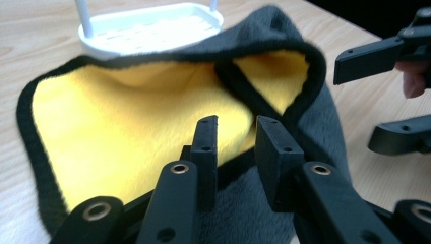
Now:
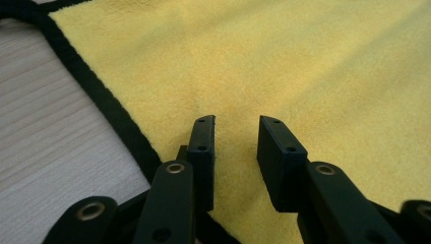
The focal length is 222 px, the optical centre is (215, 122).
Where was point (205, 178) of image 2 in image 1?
on the gripper
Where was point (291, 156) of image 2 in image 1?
on the gripper
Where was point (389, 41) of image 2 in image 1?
hidden
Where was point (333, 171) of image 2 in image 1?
on the gripper
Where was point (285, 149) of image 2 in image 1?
on the gripper
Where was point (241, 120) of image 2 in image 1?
hidden
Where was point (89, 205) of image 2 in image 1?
on the gripper
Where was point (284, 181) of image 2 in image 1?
on the gripper
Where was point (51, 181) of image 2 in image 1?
out of view
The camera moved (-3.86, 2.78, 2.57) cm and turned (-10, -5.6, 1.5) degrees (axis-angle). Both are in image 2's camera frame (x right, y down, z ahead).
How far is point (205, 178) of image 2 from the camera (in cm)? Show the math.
In image 1: it moves with the camera, so can't triangulate
Depth ~ 7.6 cm
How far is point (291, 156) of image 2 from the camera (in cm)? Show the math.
In image 1: it moves with the camera, so can't triangulate
Depth ~ 7.1 cm
